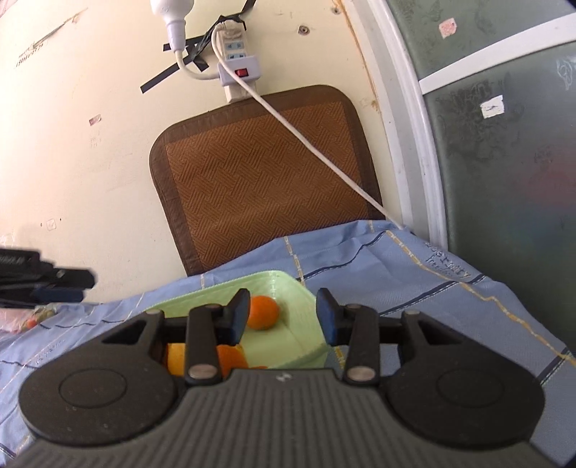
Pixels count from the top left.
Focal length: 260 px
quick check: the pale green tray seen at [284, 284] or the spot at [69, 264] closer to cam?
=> Comparing how far the pale green tray seen at [284, 284] and the spot at [69, 264] are from the camera, the nearer is the pale green tray seen at [284, 284].
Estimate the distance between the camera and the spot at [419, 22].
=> The camera sees the spot at [419, 22] at a depth of 26.4 centimeters.
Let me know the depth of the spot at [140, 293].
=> The distance from the camera to the spot at [140, 293] comes out to 50.0 centimeters.
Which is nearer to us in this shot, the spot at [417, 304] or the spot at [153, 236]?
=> Between the spot at [417, 304] and the spot at [153, 236], the lens is nearest to the spot at [417, 304].
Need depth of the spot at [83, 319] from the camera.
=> The z-distance from the camera to the spot at [83, 319] is 42.2 centimeters.
